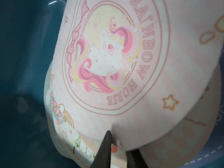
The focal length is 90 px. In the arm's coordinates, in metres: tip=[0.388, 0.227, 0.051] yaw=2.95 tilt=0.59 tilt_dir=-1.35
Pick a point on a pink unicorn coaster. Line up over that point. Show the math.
Pink unicorn coaster: pixel (120, 58)
Where the gripper would land: (120, 136)
Offset right in the picture ≈ 0.004 m
Offset up in the picture ≈ 0.070 m
Picture right, in the arm's axes = (cos(yaw), sin(yaw)) = (cos(2.95), sin(2.95)) = (-0.982, 0.190)
Picture up, in the arm's axes = (-sin(yaw), cos(yaw)) = (-0.190, -0.982)
Move = offset right · picture right + offset up · picture up = 0.004 · (-0.982, 0.190) + 0.070 · (-0.190, -0.982) = (-0.017, -0.068) m
Goal = tip + move = (0.388, 0.227) + (-0.017, -0.068) = (0.371, 0.159) m
Length of the move = √((-0.017)² + (-0.068)²) = 0.070 m
Lined up to begin with (within 0.02 m)? 0.070 ≥ 0.02, so no
